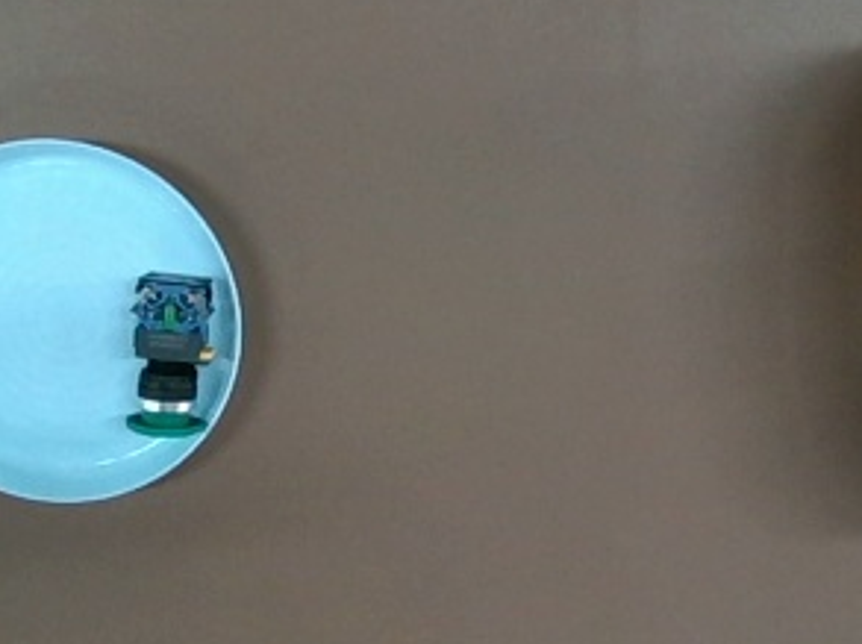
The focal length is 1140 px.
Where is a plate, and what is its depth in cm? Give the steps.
Location: (16, 257)
Edge pixels: (54, 142), (54, 501)
Apparent size = 501 - 142 = 359 px
Real size ≈ 18.3 cm
Distance = focal length · real size / apparent size = 1140 · 18.3 / 359 = 58.1 cm
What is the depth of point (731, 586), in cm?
61.5
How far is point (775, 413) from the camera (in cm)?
59.7
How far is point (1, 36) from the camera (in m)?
0.558
